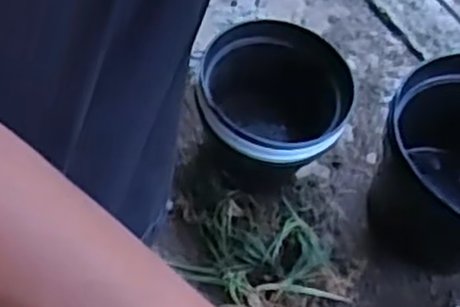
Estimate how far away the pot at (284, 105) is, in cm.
69.8
